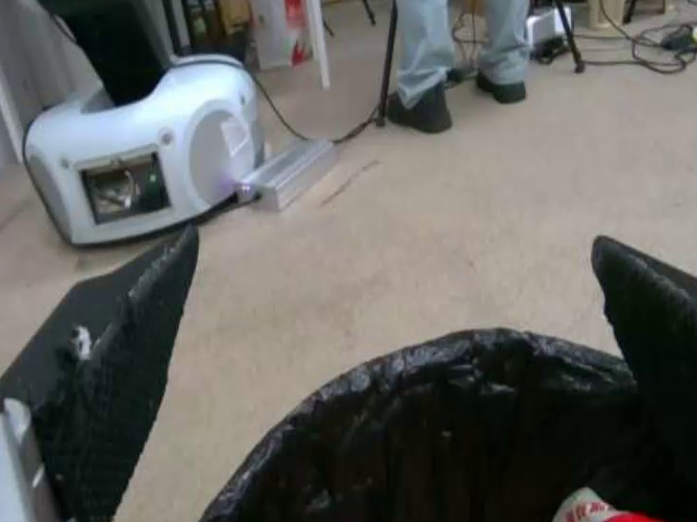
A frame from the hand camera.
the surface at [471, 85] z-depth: 1536 mm
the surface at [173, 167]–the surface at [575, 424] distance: 935 mm
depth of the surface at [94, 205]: 1008 mm
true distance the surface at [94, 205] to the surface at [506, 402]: 1016 mm
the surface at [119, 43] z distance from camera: 1010 mm
